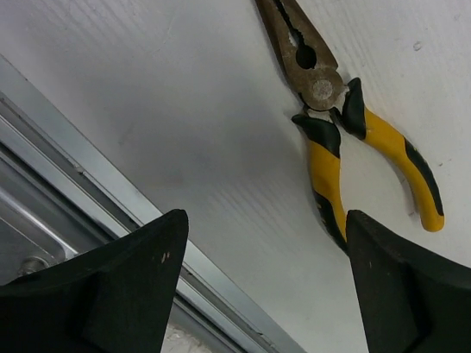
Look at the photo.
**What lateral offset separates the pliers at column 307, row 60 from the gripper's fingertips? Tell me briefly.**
18mm to the right, approximately.

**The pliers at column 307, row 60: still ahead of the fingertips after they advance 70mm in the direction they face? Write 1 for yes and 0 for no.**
0

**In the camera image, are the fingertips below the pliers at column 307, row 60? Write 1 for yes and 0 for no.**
1.

